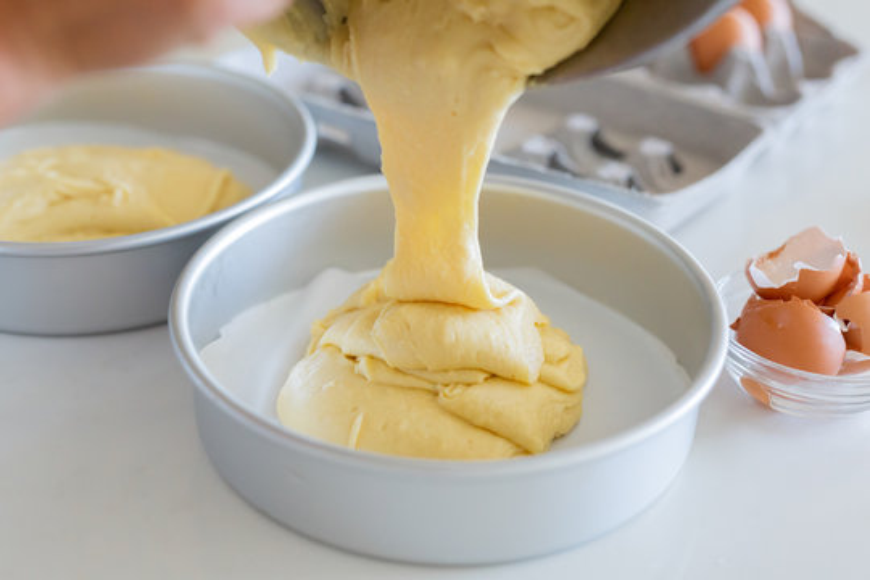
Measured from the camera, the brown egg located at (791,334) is 597 mm away.
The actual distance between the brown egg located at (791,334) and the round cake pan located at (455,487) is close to 167 mm.
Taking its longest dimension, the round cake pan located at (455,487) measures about 196 mm.
